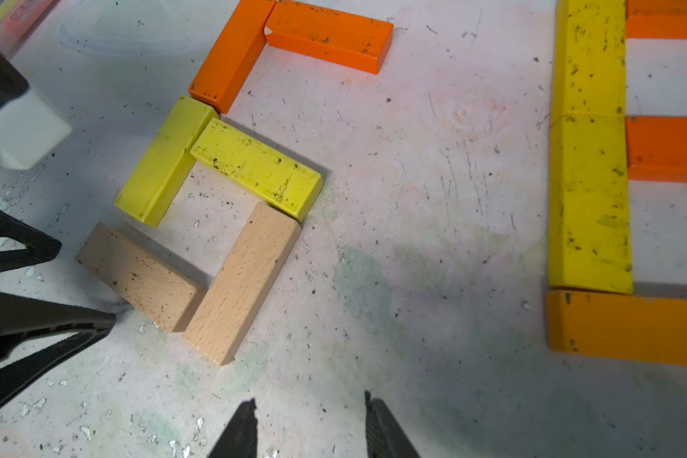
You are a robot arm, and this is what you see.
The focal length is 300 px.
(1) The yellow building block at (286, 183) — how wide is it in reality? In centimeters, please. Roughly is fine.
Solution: Just about 3 cm.
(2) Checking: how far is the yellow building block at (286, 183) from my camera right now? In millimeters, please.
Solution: Roughly 189 mm.
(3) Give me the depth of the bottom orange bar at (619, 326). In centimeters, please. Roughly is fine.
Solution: The camera is 14 cm from the bottom orange bar at (619, 326).
